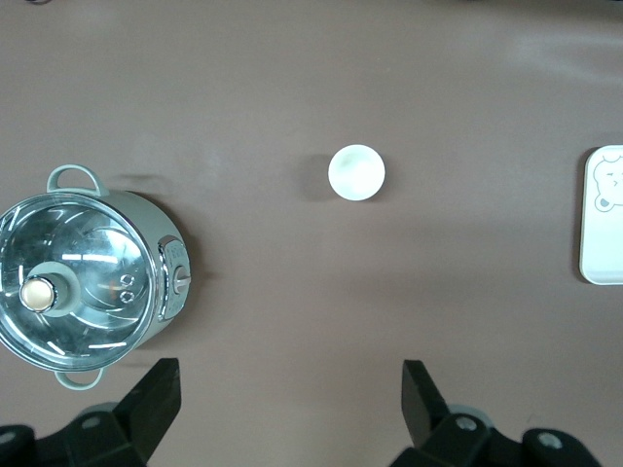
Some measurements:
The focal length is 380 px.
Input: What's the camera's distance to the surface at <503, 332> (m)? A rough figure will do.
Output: Around 0.62 metres.
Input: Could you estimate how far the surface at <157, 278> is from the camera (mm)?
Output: 494 millimetres.
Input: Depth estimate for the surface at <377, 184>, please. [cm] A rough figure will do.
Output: Maybe 53 centimetres.
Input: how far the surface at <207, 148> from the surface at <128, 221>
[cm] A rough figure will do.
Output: Roughly 19 centimetres in a straight line.
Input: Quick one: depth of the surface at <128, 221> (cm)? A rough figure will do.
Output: 48 centimetres, roughly.
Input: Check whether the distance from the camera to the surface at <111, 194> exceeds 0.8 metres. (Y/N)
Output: N
